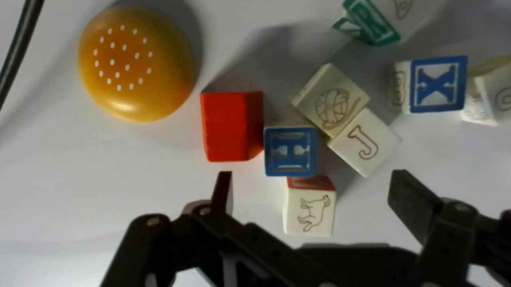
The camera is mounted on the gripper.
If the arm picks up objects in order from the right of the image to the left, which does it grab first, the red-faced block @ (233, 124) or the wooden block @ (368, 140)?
The wooden block.

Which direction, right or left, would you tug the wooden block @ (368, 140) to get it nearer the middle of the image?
Left.

